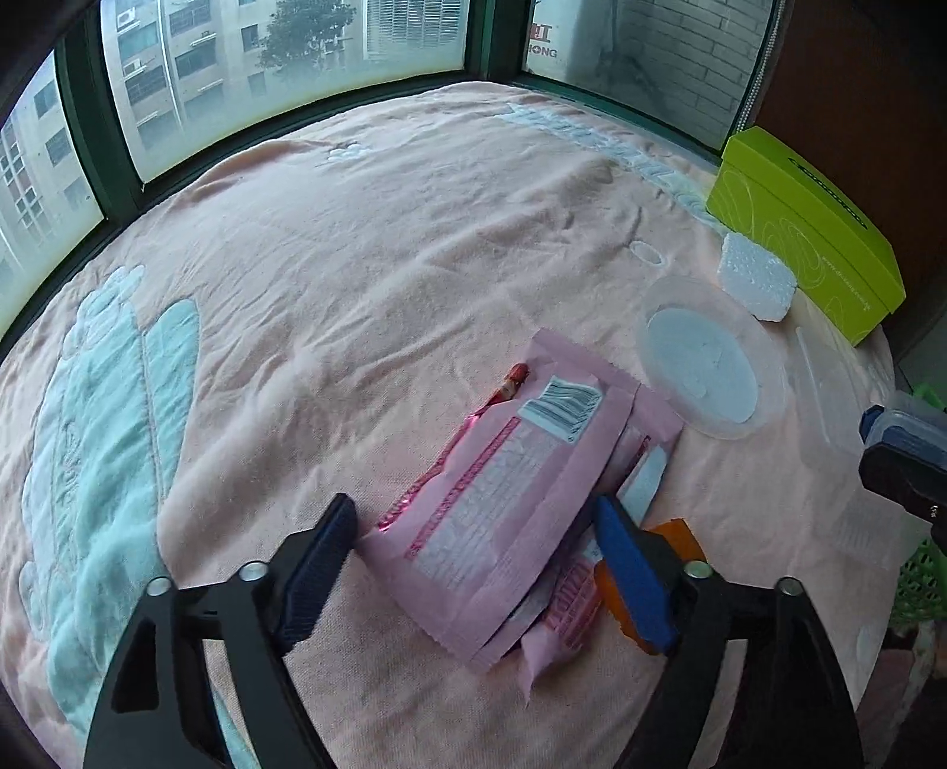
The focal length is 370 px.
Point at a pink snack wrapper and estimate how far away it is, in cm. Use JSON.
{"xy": [481, 530], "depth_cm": 9.7}
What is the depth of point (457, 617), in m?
0.090
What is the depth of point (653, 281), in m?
0.190
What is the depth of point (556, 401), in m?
0.128
